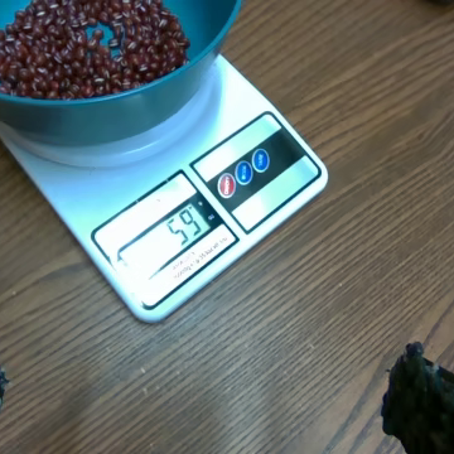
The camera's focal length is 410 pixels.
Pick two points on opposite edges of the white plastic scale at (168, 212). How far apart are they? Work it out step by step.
True size ≈ 15.0 cm
Opposite edges: (68, 227), (252, 85)
Apparent size = √((252 - 68)² + (227 - 85)²) = 232 px
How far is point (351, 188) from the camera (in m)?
0.277
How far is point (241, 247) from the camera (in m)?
0.241
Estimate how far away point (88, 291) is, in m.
0.240
